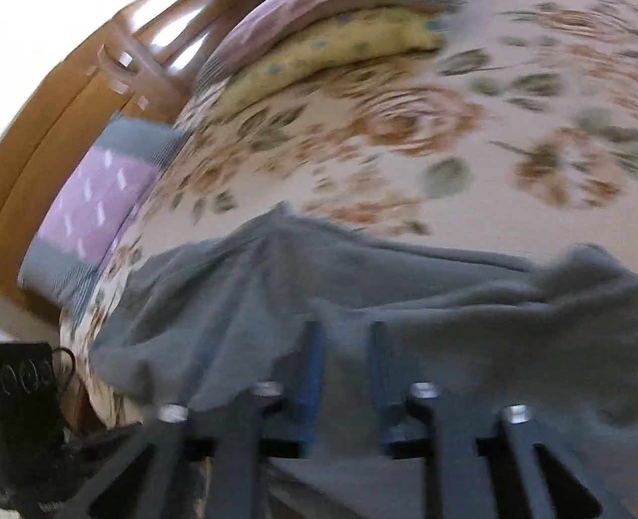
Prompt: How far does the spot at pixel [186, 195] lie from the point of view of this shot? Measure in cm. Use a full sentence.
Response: Judging by eye, the spot at pixel [186, 195] is 56.7 centimetres from the camera.

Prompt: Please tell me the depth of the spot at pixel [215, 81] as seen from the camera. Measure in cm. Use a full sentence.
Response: The photo places the spot at pixel [215, 81] at a depth of 59.5 centimetres.

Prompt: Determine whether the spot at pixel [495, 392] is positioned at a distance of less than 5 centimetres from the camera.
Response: No

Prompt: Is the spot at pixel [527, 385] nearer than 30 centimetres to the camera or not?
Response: Yes

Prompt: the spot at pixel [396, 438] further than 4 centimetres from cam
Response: Yes

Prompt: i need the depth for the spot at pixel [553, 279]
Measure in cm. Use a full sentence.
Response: The spot at pixel [553, 279] has a depth from the camera of 12.9 centimetres.

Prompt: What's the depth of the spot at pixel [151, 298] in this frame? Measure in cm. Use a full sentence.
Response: The spot at pixel [151, 298] lies at roughly 34.2 centimetres from the camera.

